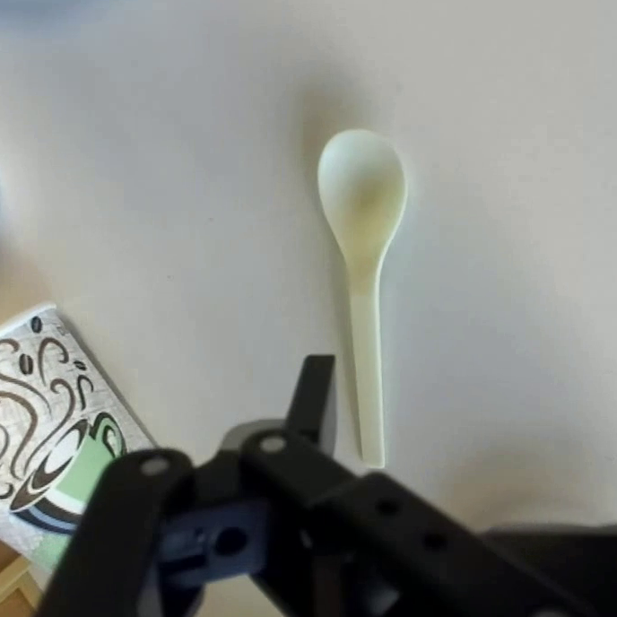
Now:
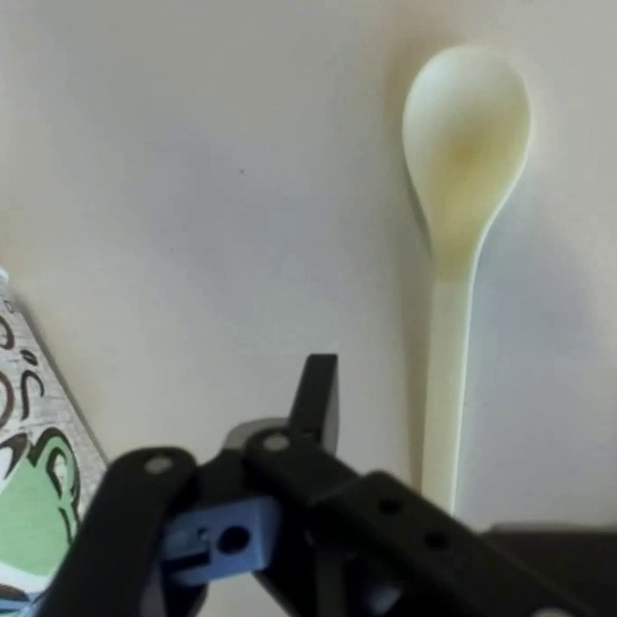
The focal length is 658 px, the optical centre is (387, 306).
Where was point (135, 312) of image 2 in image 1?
[149, 322]
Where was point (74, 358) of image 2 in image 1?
[110, 356]
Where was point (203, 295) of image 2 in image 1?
[194, 308]
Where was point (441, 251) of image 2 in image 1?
[353, 273]
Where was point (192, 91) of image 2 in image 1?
[168, 163]
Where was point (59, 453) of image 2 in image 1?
[109, 428]
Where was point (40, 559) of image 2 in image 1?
hidden
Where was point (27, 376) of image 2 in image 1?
[80, 379]
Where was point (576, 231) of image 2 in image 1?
[446, 253]
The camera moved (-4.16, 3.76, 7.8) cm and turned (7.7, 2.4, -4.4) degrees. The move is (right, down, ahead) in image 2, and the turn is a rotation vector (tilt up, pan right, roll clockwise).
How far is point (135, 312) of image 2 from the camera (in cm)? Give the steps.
Match in image 1: (149, 322)
Lens distortion: small
Corrected for the turn = (149, 322) rotated by (-7.7, -2.4, 4.4) degrees = (111, 392)
Parallax in y = 392 − 312 = 80 px
Pixels from centre = 392 − 306 = 86 px
Depth = (focal length × move down − pixels from centre × move ahead) ÷ parallax = (658 × 3.76 − 86 × 7.8) ÷ 80 = (2474.08 − 670.8) ÷ 80 = 1803.28 ÷ 80 = 22.5 cm
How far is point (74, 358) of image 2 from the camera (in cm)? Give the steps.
Match in image 1: (110, 356)
Lens distortion: small
Corrected for the turn = (110, 356) rotated by (-7.7, -2.4, 4.4) degrees = (65, 425)
Parallax in y = 425 − 358 = 67 px
Pixels from centre = 425 − 306 = 119 px
Depth = (focal length × move down − pixels from centre × move ahead) ÷ parallax = (658 × 3.76 − 119 × 7.8) ÷ 67 = (2474.08 − 928.2) ÷ 67 = 1545.88 ÷ 67 = 23.1 cm
